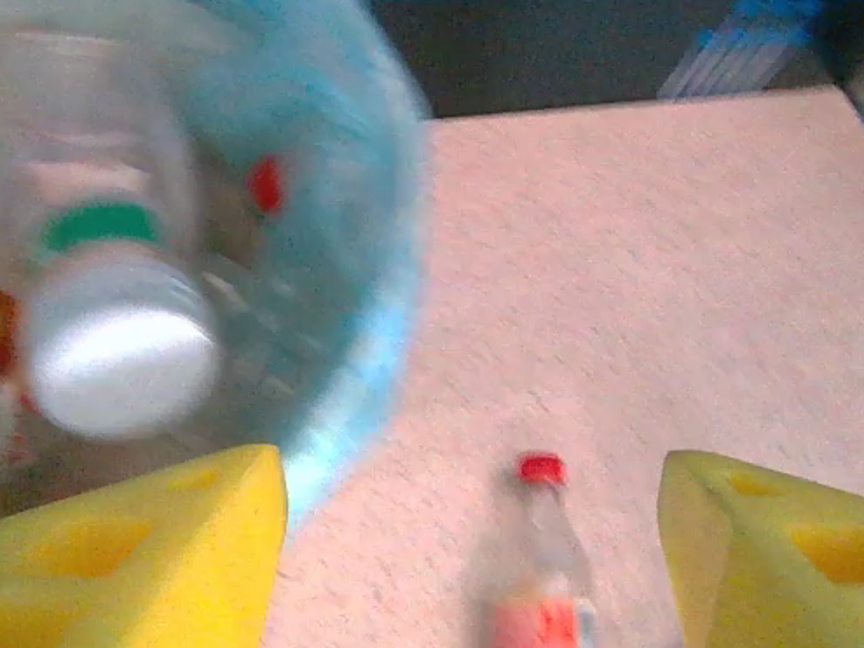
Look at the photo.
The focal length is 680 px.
The bin @ (348, 166) lies roughly thirteen centimetres from the fingertips.
To reach the white cap @ (109, 350), the hand has to go left.
